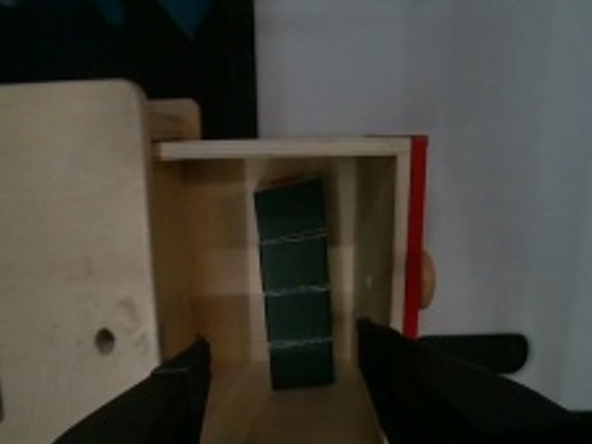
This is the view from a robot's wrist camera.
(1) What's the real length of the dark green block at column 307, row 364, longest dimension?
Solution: 3.3 cm
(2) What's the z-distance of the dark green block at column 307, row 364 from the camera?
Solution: 22.1 cm
